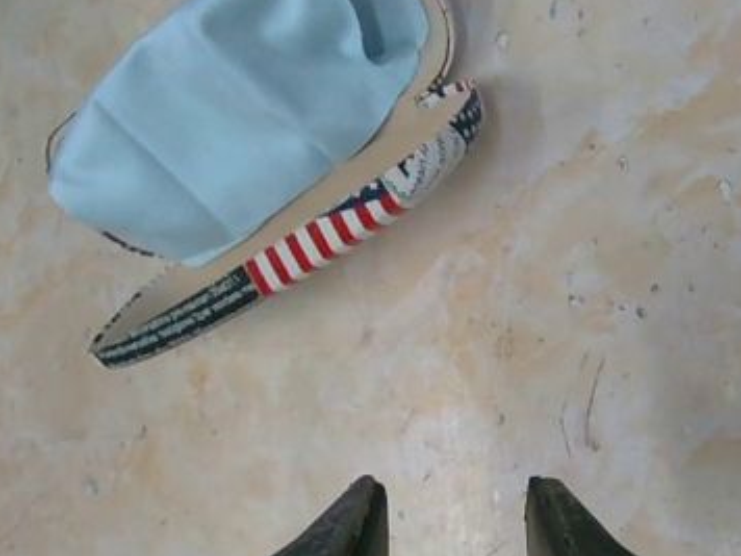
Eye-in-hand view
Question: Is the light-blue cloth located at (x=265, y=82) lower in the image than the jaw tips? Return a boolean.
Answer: False

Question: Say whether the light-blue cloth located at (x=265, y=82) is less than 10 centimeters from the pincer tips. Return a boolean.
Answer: False

